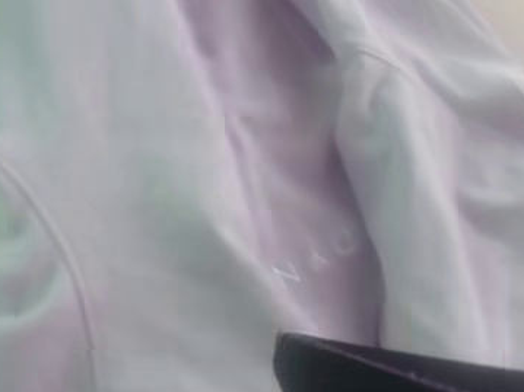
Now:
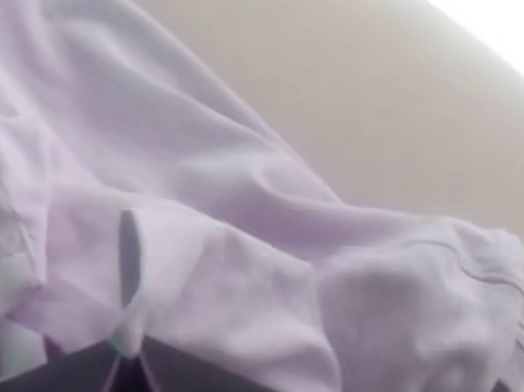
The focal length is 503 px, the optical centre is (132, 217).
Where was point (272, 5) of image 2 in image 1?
out of view
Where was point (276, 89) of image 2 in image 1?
[508, 26]
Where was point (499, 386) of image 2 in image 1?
out of view
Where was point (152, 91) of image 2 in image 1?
out of view
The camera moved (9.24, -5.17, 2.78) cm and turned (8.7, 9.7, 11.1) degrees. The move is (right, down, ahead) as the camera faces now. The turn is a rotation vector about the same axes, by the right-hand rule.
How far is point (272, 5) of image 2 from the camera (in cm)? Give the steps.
Match in image 1: out of view, so can't triangulate
Depth ~ 29.6 cm
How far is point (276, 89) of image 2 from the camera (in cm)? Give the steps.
Match in image 1: (508, 26)
Lens distortion: too large to triangulate
Depth ~ 26.3 cm
